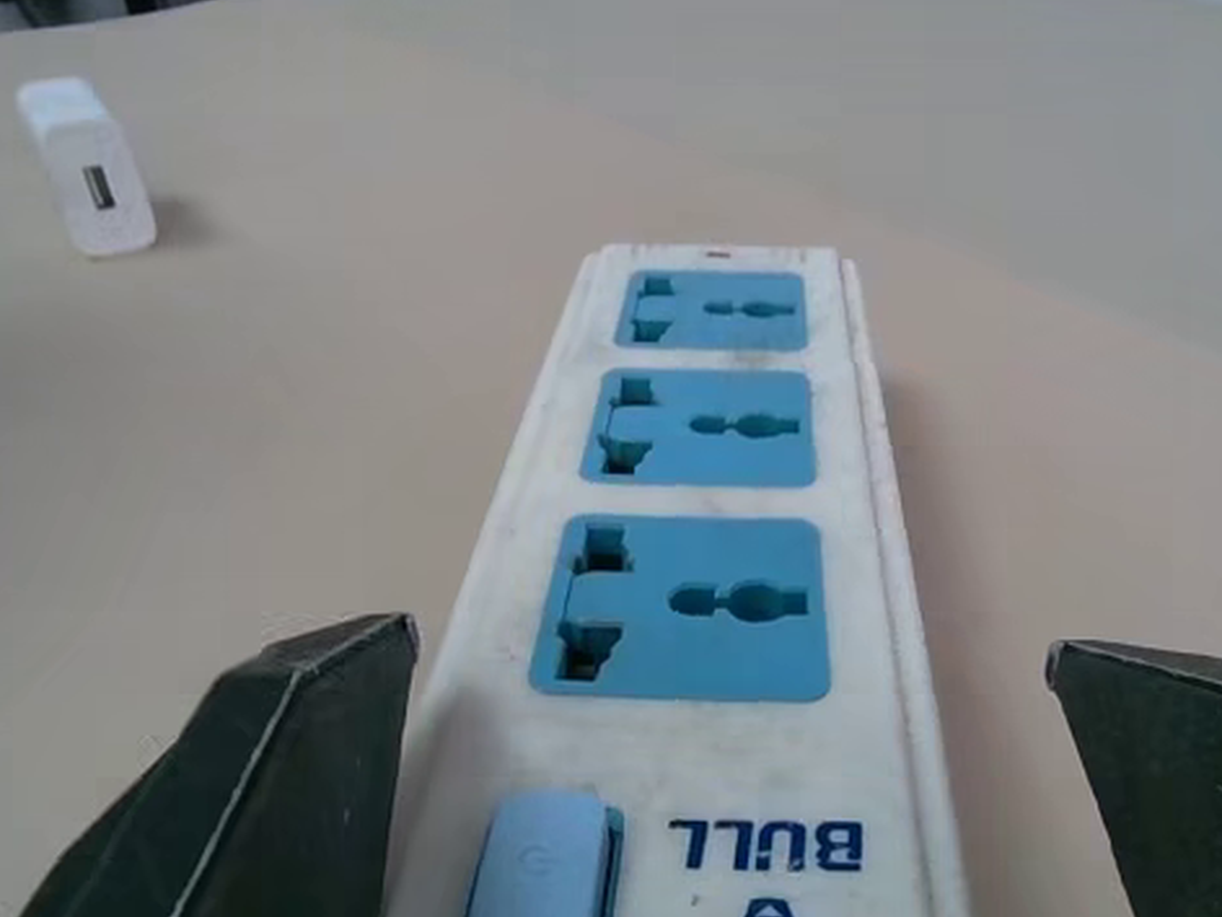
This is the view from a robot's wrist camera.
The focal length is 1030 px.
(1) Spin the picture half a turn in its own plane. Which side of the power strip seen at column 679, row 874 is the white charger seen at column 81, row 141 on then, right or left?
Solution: right
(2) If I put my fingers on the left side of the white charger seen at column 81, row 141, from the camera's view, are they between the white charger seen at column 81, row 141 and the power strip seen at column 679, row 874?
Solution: no
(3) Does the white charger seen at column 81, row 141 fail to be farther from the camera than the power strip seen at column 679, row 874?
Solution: no
